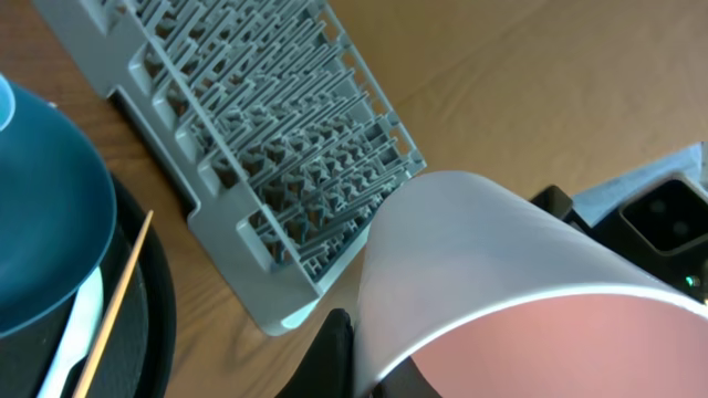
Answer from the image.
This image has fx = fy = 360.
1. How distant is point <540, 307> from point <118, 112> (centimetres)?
43.7 cm
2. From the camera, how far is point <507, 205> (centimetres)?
9.4 cm
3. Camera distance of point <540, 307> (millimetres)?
107 mm
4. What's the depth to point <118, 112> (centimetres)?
38.5 cm
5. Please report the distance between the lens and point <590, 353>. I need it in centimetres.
9.6 cm
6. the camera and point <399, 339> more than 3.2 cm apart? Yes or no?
yes
